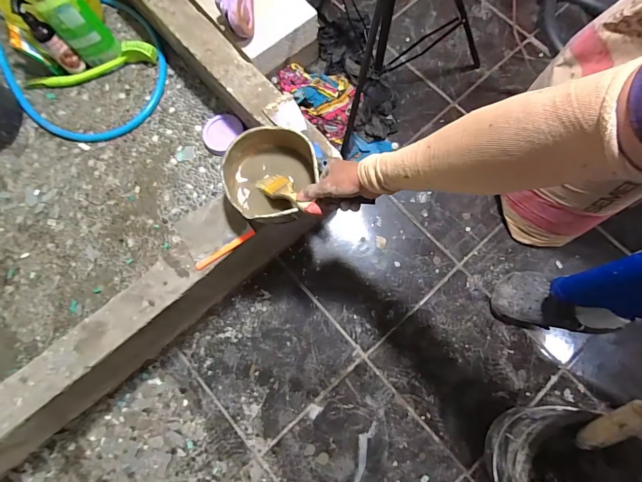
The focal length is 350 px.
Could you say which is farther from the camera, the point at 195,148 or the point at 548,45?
the point at 548,45

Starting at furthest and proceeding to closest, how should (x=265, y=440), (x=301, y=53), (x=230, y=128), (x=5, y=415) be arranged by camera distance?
(x=301, y=53) > (x=230, y=128) > (x=265, y=440) > (x=5, y=415)

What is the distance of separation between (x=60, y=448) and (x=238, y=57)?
2.962 ft

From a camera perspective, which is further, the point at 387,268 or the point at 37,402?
the point at 387,268

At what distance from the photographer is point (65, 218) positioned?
2.599ft

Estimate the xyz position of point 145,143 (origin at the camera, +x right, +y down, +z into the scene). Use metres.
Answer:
(-0.420, -0.233, 0.832)

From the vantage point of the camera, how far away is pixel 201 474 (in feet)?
2.376

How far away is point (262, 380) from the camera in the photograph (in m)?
0.768

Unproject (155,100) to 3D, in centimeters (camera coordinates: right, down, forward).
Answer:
(-41.3, -34.9, 86.7)

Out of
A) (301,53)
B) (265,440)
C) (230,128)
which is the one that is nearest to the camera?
(265,440)

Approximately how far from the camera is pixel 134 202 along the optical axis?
793 mm

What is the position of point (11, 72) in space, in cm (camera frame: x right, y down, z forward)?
(-80.3, -43.7, 90.4)

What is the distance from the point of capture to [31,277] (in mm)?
757

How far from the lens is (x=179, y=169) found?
810 millimetres

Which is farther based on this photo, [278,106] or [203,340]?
[203,340]

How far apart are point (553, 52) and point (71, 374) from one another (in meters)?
1.319

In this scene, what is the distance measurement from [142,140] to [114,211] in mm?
183

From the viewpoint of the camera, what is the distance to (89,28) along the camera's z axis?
79.3 centimetres

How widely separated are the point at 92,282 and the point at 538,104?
841 millimetres

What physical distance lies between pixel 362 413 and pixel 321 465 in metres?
0.132

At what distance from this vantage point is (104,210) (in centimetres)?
79.3

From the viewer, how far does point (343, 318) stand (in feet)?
2.607

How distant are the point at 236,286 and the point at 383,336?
1.169 ft
